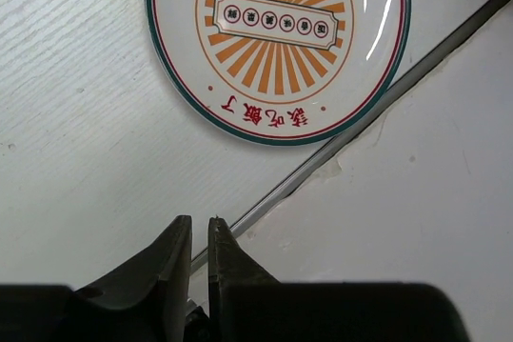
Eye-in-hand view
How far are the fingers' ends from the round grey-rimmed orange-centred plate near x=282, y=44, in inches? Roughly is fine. It measures 6 in.
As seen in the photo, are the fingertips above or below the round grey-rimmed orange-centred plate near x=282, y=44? In the photo, the fingertips are below the round grey-rimmed orange-centred plate near x=282, y=44.
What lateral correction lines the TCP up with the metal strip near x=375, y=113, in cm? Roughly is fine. It comes to 12 cm right.
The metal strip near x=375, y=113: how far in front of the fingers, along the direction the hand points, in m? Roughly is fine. About 0.13 m along the axis.
